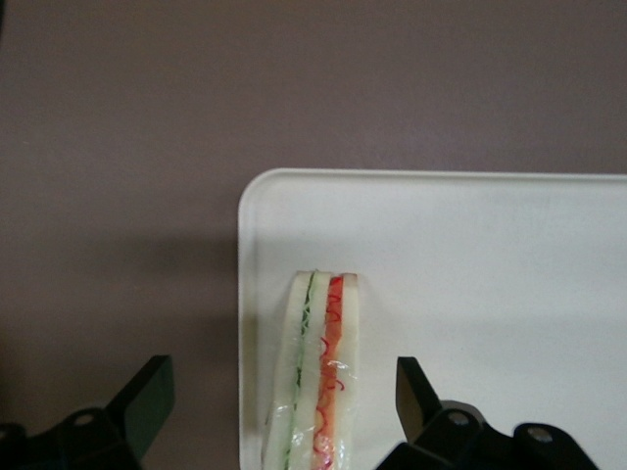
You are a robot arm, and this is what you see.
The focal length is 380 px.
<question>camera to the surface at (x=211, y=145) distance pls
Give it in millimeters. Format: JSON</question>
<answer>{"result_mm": 290}</answer>
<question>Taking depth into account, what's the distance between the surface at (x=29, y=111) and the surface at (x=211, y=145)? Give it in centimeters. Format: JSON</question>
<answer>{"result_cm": 14}</answer>
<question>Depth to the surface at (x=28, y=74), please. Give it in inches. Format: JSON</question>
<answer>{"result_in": 11}</answer>
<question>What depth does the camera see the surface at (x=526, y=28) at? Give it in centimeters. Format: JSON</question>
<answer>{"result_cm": 27}</answer>
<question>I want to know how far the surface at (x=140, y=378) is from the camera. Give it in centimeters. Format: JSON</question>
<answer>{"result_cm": 13}</answer>
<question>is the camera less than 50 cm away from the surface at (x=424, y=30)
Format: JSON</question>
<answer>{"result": true}</answer>
